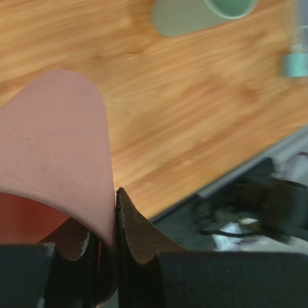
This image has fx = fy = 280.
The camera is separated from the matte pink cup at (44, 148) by 9.3 cm.
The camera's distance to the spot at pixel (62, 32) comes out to 35.6 cm.
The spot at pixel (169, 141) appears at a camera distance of 46.1 cm.
